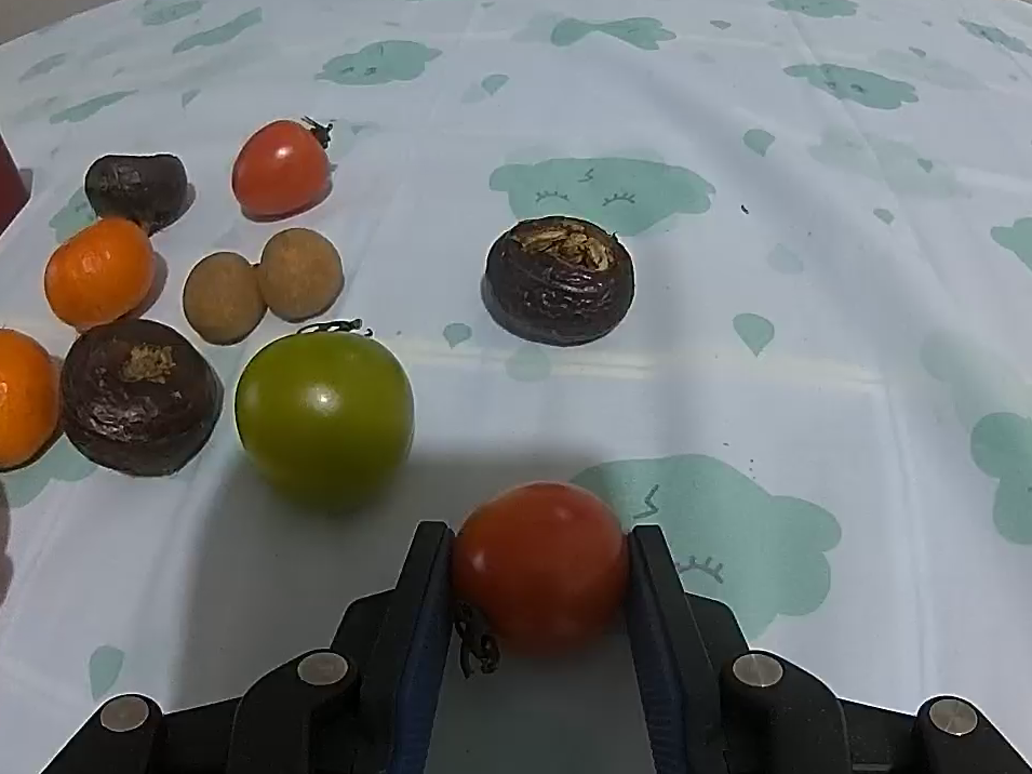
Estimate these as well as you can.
Question: With the red tomato @ 541,557 as the goal, is the required motion of the green tomato @ 325,401 to the left or to the right in the image?
Answer: right

Question: Hey, can you tell me if the red tomato @ 541,557 is narrower than 7 centimetres? Write 1 for yes and 0 for no.
Answer: 1

Question: To bring the red tomato @ 541,557 over to the green tomato @ 325,401, does the robot need to move it down or up in the image?
Answer: up

